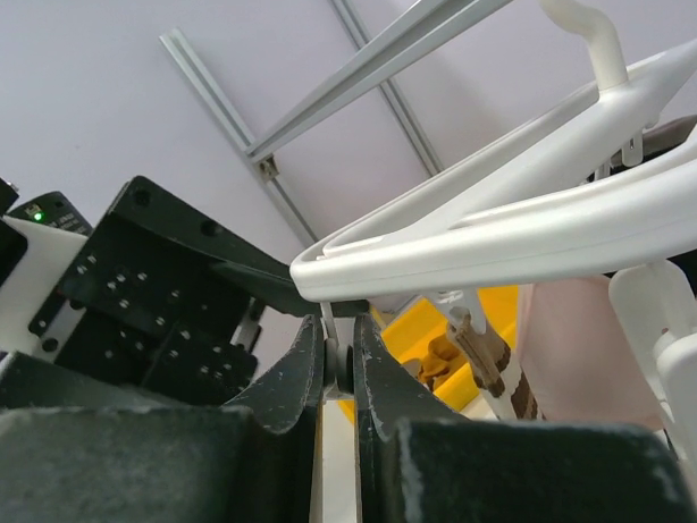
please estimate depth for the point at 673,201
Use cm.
About 8.4 cm.

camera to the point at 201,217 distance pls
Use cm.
About 20.1 cm.

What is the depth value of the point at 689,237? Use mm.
About 84 mm.

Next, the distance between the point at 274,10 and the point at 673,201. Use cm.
About 93.0 cm.

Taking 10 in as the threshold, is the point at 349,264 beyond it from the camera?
No.

